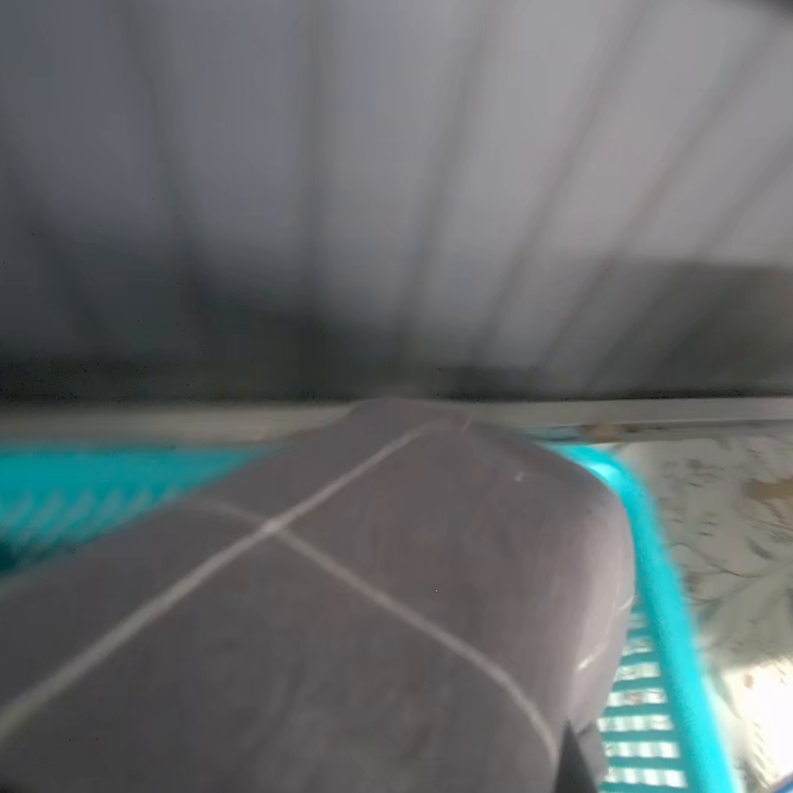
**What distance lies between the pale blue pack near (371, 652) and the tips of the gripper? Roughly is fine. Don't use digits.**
not in the image

